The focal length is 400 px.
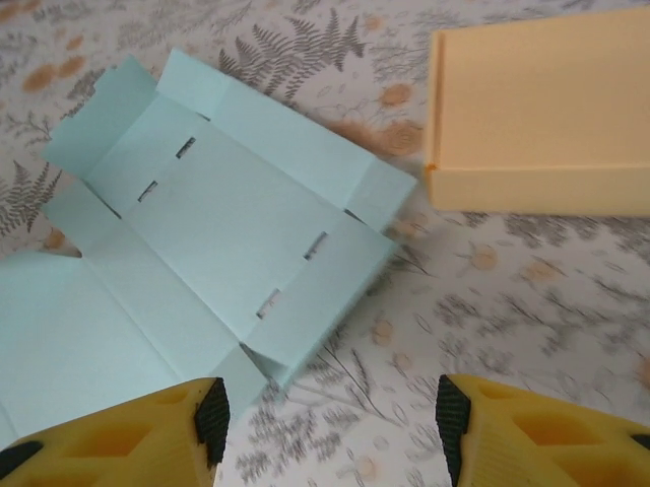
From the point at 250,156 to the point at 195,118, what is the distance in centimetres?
7.2

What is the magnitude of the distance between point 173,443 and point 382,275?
178mm

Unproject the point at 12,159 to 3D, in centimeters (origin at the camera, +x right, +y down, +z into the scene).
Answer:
(-30.2, -8.0, 37.5)

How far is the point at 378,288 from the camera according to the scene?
0.749ft

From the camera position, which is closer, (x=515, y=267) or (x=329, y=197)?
(x=515, y=267)

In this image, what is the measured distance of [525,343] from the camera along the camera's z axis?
196 mm

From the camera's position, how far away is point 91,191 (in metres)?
0.315

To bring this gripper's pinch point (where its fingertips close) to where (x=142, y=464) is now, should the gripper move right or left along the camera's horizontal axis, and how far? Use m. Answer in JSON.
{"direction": "left", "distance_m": 0.028}

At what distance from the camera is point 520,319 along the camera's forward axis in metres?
0.202

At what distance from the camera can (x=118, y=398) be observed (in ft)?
0.800

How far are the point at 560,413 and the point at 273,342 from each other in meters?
0.180

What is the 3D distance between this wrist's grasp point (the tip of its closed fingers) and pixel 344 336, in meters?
0.130

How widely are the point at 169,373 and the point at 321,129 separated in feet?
0.603

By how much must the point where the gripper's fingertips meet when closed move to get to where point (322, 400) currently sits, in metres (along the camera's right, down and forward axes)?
(-0.004, 0.049, 0.119)

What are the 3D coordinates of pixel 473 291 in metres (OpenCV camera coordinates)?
(0.079, 0.026, 0.213)

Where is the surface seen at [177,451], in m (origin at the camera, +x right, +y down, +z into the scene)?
(-0.025, 0.034, 0.064)

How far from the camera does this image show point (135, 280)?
0.911 ft

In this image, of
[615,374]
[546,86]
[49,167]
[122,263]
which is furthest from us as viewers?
[49,167]

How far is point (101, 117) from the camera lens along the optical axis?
29.7 centimetres

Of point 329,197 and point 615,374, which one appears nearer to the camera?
point 615,374

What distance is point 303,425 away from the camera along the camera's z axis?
8.24 inches

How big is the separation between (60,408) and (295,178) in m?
0.214

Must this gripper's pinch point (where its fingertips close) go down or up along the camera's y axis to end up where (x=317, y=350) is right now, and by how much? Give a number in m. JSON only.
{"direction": "down", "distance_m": 0.025}

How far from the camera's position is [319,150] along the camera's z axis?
0.878ft

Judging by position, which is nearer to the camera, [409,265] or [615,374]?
[615,374]

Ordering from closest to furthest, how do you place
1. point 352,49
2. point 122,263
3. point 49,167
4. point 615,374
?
point 615,374, point 122,263, point 352,49, point 49,167

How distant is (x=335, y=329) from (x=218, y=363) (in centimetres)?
7.4
